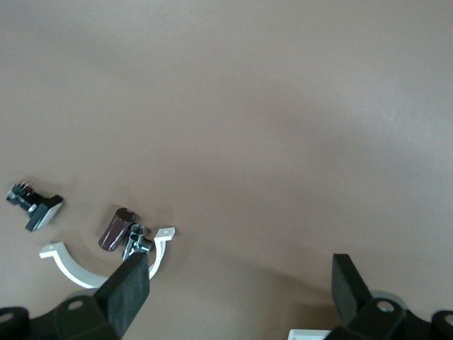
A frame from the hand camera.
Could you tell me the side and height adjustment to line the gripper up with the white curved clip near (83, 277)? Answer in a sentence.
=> In the wrist camera view, aligning the jaws with the white curved clip near (83, 277) takes a move of 26.6 cm left and 16.0 cm down.
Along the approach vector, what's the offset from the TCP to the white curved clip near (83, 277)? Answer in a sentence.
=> The remaining forward travel before the fingers are even with the white curved clip near (83, 277) is 30.5 cm.
